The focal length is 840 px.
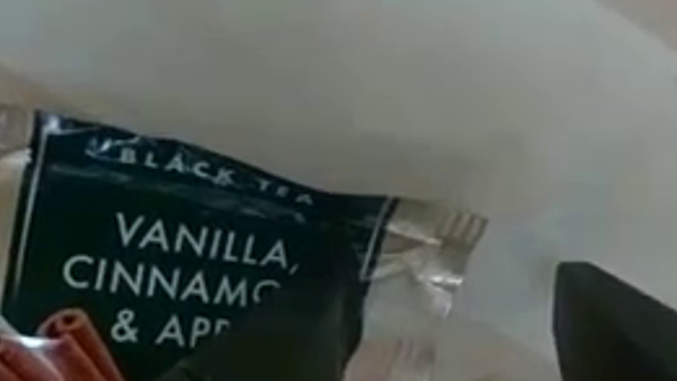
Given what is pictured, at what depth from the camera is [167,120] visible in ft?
0.28

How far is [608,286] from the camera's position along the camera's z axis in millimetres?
97

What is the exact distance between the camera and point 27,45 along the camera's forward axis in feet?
0.27

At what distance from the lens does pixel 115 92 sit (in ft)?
0.28

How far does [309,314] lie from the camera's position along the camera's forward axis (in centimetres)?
9.0

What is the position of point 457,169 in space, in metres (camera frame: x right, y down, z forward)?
(0.014, -0.002, 0.095)

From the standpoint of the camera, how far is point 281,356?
0.08m

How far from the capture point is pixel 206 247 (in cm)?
9.0

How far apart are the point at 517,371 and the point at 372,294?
0.92 inches

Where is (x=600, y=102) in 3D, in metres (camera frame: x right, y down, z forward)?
(0.031, -0.010, 0.097)

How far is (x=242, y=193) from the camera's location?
9.0 cm

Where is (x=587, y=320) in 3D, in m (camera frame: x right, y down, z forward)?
(0.028, 0.014, 0.093)

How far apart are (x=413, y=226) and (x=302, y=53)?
2.3 centimetres

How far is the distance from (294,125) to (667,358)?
1.70 inches

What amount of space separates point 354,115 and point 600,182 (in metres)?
0.03

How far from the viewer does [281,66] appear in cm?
8.8
